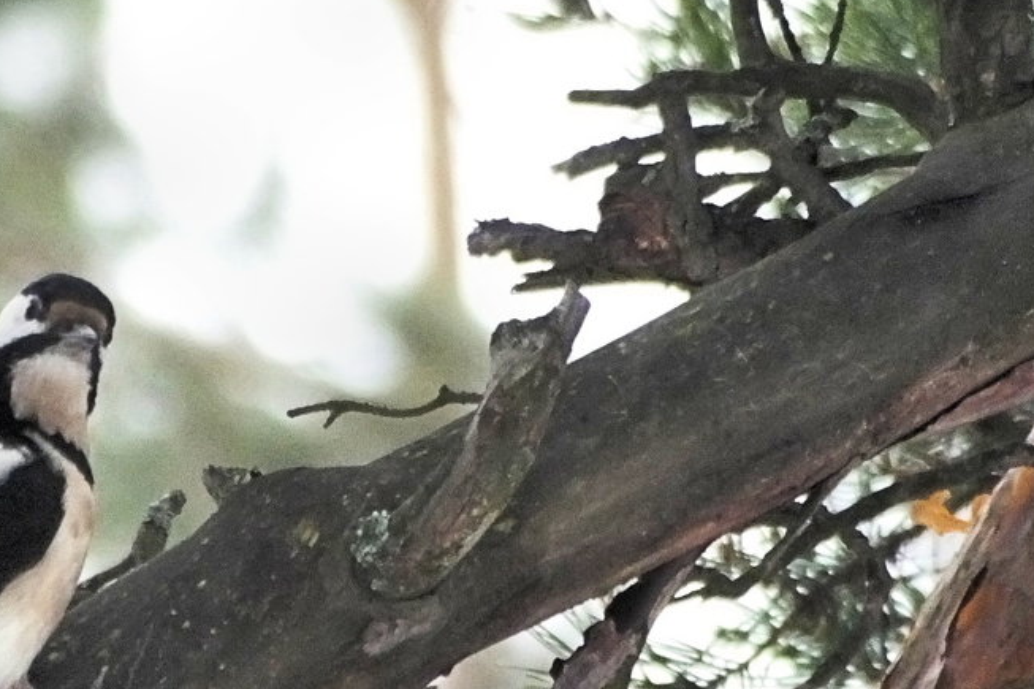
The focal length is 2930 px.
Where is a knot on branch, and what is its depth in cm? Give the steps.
Location: (478, 463)
Edges: (383, 596), (583, 300)
Apparent size = sqrt((583 - 383)^2 + (596 - 300)^2) = 357 px
True size: about 9.1 cm
Depth = focal length * true size / apparent size = 2930 * 9.1 / 357 = 74.7 cm
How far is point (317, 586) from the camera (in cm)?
80.5
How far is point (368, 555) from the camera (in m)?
0.795
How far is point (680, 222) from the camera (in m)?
0.898
